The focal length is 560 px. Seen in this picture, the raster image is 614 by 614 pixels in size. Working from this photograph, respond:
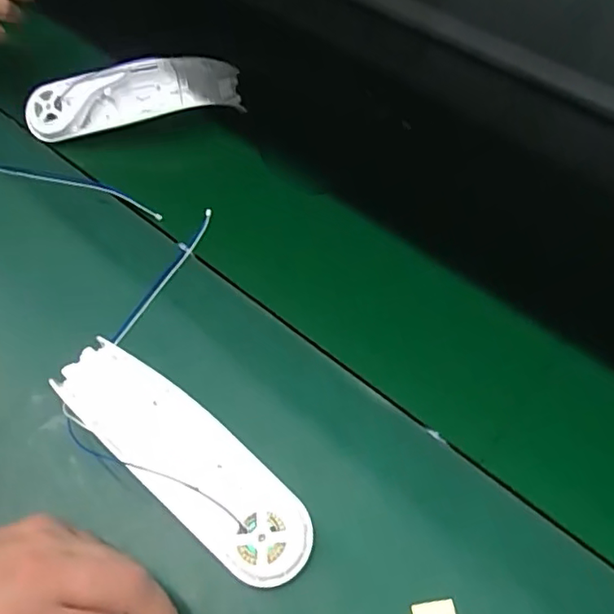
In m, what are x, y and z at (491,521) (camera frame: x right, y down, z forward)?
(0.112, 0.130, 0.342)

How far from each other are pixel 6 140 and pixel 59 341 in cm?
25.7

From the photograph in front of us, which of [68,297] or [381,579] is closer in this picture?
[381,579]

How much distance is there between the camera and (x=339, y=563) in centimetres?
32.7

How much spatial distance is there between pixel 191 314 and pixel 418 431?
0.603 feet

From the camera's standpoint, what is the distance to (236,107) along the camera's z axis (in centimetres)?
56.5

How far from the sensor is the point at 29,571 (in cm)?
25.1

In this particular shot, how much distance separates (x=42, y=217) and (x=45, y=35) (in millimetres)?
319

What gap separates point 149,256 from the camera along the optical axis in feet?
1.46

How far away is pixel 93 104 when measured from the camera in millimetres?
527

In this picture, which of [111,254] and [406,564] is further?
[111,254]

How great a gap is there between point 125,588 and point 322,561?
11.4cm

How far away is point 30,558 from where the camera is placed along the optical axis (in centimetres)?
25.7

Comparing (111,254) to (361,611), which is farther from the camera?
(111,254)

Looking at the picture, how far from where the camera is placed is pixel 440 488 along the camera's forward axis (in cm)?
35.4

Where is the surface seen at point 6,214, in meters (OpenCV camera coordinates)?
(-0.256, -0.079, 0.481)

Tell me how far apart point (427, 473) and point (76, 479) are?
0.723ft

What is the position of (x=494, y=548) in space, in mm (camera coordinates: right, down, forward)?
(111, 143, 333)

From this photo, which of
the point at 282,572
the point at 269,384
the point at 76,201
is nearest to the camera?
the point at 282,572

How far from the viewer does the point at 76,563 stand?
26.3 cm

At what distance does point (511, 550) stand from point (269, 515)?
0.15m

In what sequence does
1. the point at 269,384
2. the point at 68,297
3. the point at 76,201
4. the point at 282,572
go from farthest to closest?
the point at 76,201, the point at 68,297, the point at 269,384, the point at 282,572

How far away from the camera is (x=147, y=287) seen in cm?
43.0
